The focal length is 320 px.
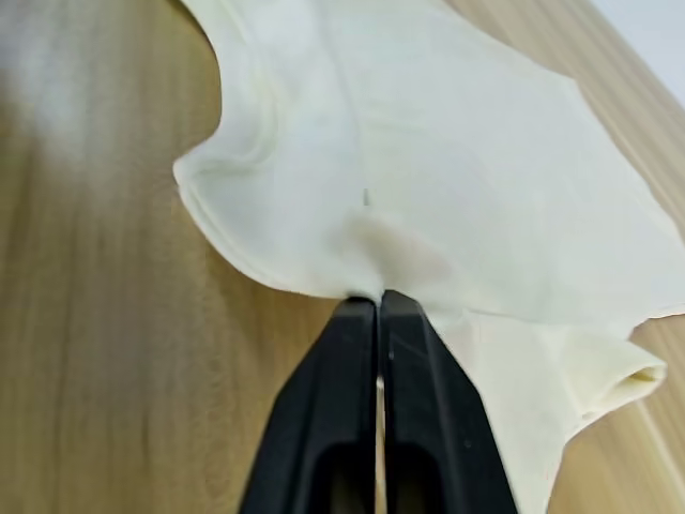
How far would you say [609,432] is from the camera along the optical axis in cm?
19.0

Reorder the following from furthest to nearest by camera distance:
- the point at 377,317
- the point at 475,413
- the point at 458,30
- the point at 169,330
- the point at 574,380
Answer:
the point at 458,30 → the point at 574,380 → the point at 169,330 → the point at 377,317 → the point at 475,413

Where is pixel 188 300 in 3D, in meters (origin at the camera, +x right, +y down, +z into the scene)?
(-0.058, 0.010, 0.121)

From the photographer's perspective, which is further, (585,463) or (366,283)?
(585,463)

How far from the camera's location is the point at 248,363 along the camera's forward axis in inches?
4.68

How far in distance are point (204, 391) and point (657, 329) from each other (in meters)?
0.314

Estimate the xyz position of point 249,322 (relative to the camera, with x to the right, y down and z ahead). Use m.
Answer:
(-0.037, 0.018, 0.124)

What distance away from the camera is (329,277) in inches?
3.86

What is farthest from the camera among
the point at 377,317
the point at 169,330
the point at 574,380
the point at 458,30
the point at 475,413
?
the point at 458,30

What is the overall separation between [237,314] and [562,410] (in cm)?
16.7

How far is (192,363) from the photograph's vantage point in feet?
0.380

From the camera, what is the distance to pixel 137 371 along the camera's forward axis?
109 mm

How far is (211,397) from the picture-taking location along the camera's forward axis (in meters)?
0.114

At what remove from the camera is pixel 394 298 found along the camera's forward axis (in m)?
0.084

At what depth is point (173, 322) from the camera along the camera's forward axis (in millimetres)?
119

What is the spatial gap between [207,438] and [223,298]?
4.8cm

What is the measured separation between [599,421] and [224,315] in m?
0.217

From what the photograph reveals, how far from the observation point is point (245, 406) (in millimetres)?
116

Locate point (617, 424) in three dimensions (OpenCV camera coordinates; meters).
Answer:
(0.163, 0.090, 0.194)

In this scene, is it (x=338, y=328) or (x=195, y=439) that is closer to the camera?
(x=338, y=328)

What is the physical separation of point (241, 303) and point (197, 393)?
34mm

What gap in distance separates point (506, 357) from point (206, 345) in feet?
0.471

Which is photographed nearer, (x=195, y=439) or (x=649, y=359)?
(x=195, y=439)
